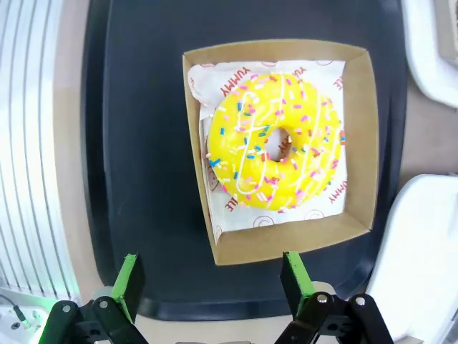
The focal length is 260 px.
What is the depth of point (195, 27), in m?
0.17
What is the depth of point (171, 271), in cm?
21.4
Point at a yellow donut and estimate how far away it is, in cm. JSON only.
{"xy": [270, 102], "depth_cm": 14.9}
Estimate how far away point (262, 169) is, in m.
0.16
